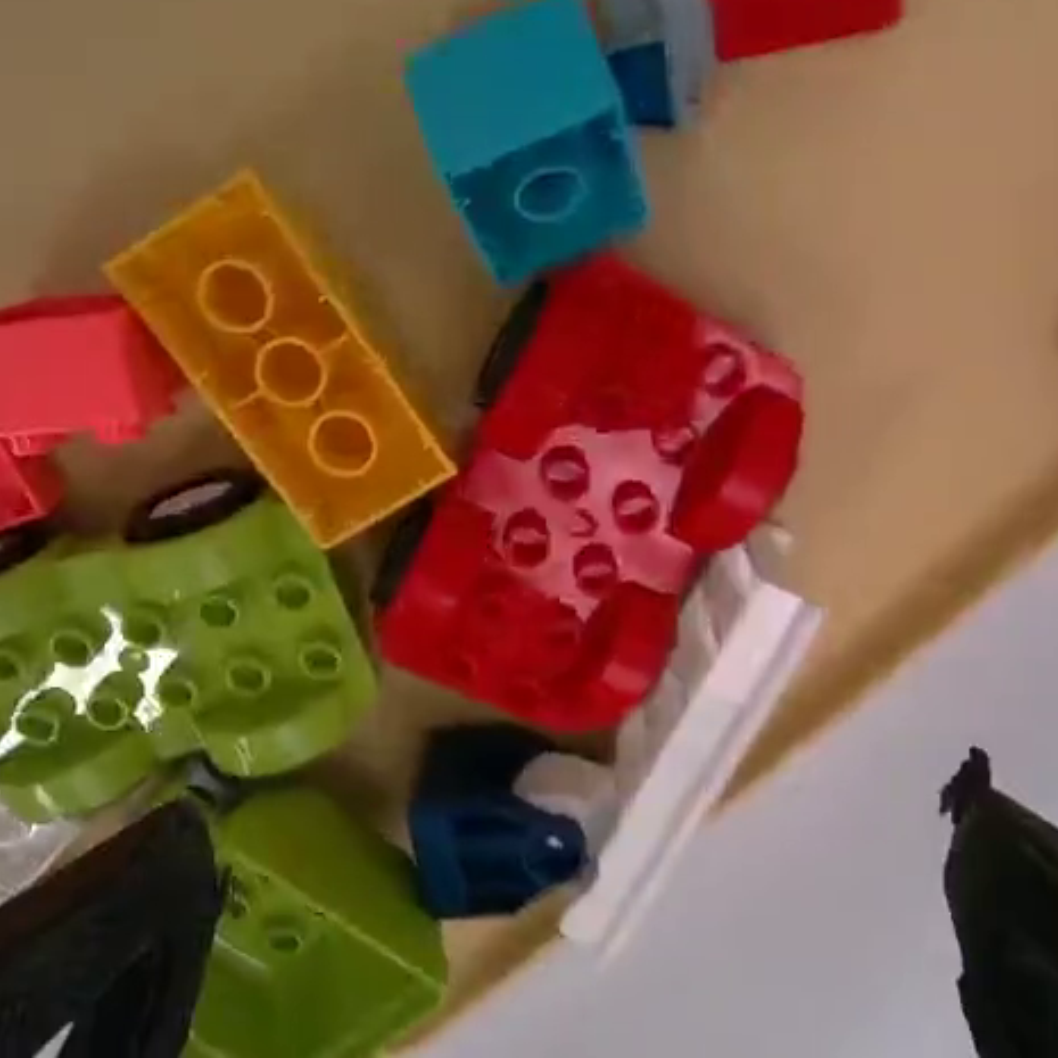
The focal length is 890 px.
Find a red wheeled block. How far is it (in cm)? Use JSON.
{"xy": [572, 513], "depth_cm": 17.7}
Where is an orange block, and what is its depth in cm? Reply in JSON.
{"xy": [287, 365], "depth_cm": 16.6}
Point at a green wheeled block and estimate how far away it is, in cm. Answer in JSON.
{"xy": [130, 651], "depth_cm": 18.5}
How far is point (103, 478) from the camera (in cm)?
19.3
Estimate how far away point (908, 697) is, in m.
0.232
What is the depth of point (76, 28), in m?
0.162
